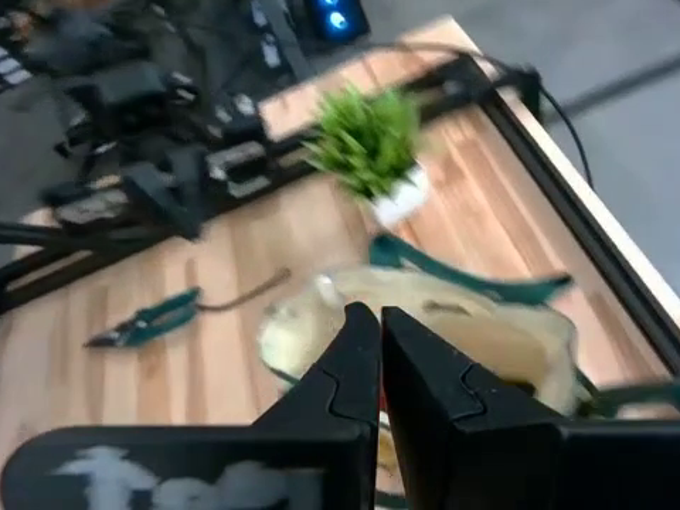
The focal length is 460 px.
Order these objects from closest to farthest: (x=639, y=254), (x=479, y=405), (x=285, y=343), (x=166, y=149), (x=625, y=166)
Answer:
(x=479, y=405)
(x=285, y=343)
(x=166, y=149)
(x=639, y=254)
(x=625, y=166)

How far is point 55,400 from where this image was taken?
0.546m

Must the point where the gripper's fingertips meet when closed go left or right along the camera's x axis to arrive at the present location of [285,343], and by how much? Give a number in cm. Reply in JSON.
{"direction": "left", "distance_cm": 5.0}

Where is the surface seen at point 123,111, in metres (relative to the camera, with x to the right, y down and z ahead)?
(-0.161, -0.107, 0.342)

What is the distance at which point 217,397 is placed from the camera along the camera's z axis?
18.76 inches

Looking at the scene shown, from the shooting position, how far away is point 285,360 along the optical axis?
325 millimetres

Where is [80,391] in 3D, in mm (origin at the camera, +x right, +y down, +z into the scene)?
(-305, 161, 540)

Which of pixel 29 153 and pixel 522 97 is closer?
pixel 522 97

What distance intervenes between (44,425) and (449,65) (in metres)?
0.652

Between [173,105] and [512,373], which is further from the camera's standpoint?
[173,105]

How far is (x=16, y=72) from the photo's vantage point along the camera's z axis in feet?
4.823

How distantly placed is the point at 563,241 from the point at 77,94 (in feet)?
1.435

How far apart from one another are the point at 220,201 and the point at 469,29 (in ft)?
5.629

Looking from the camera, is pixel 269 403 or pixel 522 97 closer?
pixel 269 403

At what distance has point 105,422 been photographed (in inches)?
19.96

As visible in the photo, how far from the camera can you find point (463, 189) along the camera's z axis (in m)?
0.506

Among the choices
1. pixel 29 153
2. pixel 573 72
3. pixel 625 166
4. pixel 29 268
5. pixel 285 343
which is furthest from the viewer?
pixel 29 153

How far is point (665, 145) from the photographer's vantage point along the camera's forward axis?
1351mm

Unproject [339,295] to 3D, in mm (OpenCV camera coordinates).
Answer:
(0, 29, 335)

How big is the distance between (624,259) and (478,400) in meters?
0.402

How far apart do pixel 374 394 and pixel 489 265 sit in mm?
409

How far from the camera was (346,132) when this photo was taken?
41.8 cm

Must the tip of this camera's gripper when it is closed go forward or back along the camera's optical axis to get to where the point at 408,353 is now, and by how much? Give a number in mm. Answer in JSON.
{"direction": "back", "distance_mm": 30}

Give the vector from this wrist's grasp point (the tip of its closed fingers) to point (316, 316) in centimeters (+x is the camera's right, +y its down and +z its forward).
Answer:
(-2.8, 2.7, 22.8)

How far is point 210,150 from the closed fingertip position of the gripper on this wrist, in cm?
31.0

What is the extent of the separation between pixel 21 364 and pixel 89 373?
12.2 centimetres

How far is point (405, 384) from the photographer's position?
78mm
